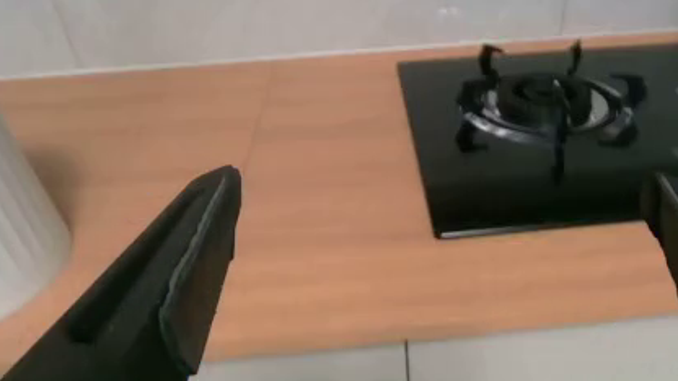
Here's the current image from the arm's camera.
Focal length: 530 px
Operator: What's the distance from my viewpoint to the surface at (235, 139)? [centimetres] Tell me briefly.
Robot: Measured from the camera, the surface at (235, 139) is 65.2 cm away.
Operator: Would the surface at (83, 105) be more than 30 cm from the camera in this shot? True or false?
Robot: true
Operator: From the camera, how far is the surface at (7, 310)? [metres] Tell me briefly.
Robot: The distance from the camera to the surface at (7, 310) is 0.457 m.
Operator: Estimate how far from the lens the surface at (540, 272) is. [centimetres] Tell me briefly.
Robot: In this image, the depth of the surface at (540, 272) is roughly 42.9 cm.
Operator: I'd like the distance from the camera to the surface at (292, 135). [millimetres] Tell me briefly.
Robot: From where the picture was taken, the surface at (292, 135) is about 645 mm away.
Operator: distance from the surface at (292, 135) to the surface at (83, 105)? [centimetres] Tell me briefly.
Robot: The surface at (292, 135) and the surface at (83, 105) sit about 31.2 cm from each other.
